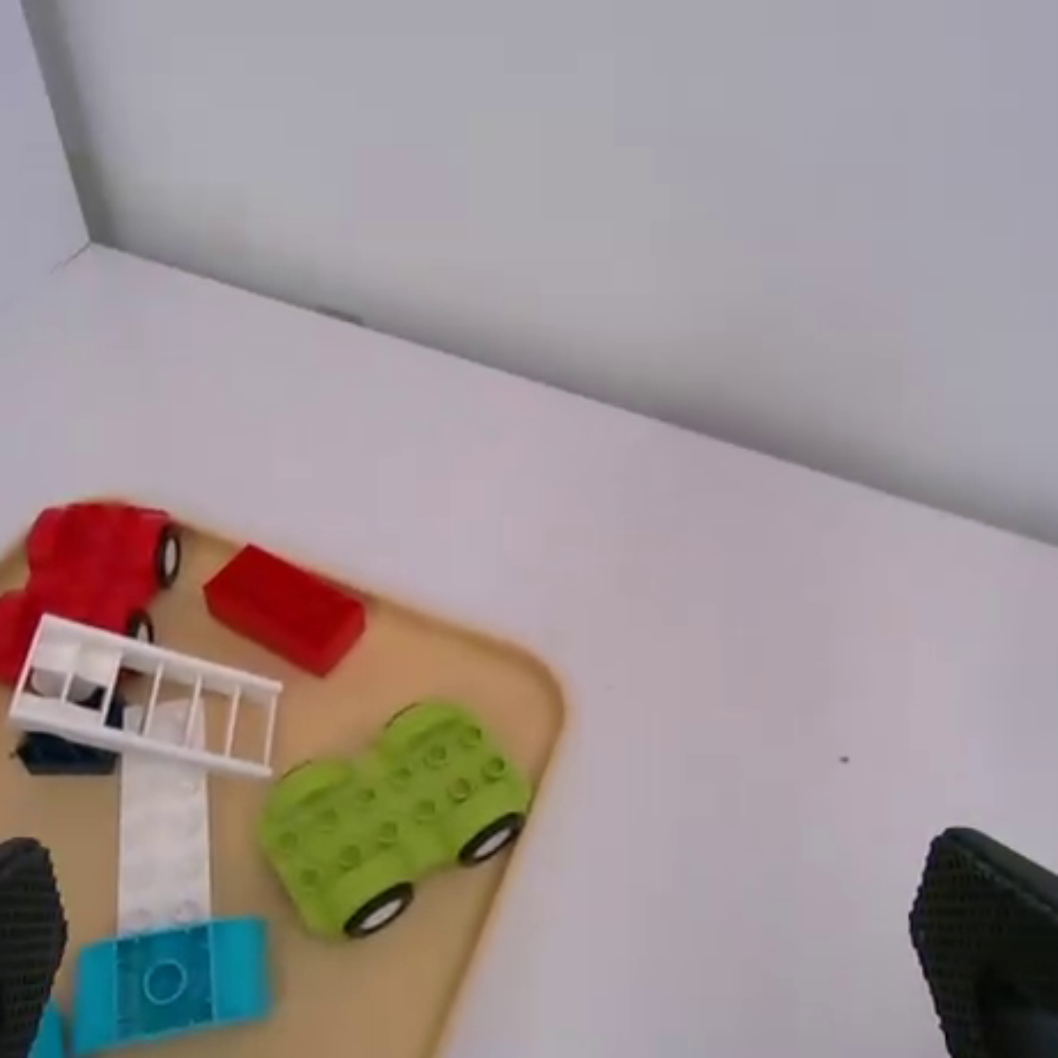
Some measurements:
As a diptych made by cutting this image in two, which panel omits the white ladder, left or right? right
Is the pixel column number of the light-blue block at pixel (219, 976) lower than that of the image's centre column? yes
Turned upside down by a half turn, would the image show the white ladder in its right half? yes
